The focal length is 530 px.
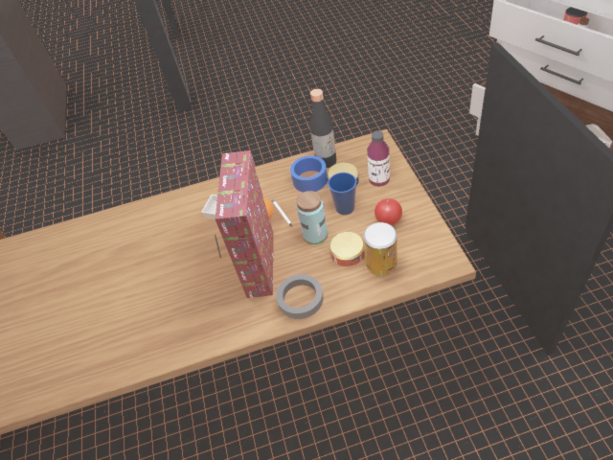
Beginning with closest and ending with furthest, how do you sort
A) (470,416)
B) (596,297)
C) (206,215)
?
(206,215)
(470,416)
(596,297)

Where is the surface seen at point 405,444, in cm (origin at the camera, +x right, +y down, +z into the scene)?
(29.4, 63.6, 155.4)

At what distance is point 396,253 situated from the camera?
1.176m

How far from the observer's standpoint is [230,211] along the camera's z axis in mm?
1023

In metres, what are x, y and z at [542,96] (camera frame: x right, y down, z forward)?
(0.584, -0.331, 1.279)

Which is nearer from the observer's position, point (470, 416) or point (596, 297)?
point (470, 416)

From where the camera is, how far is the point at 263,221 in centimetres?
121.0

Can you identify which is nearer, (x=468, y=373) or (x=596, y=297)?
(x=468, y=373)

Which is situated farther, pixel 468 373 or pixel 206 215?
pixel 468 373

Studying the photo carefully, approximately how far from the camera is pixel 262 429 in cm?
164.4

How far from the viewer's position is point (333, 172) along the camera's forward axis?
1.406 metres

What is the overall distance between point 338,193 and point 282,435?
81.5 cm

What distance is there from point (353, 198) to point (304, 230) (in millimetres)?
156

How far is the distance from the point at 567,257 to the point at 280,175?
810 millimetres

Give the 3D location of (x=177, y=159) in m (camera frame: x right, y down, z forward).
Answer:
(-0.617, -0.338, 2.550)

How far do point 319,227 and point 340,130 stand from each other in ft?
4.496

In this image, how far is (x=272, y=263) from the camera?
1.269m

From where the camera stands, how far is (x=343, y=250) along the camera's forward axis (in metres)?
1.232

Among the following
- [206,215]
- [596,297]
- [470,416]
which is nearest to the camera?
[206,215]

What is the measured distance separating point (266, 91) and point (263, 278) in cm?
186.1

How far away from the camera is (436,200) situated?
215.8cm

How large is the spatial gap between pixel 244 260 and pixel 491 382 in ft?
3.202

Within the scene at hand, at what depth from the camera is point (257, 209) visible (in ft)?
3.739
